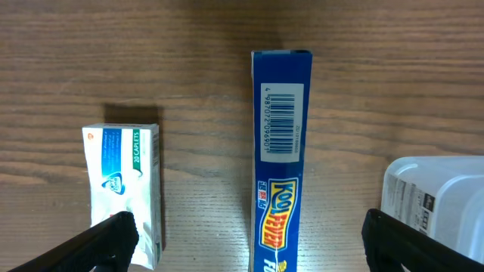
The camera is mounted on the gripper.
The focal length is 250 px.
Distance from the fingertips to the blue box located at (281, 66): 6.5 cm.
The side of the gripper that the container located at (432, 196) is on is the right.
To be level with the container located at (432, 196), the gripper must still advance 5.0 cm.
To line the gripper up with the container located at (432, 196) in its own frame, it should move 11.9 cm to the right and 2.9 cm down.
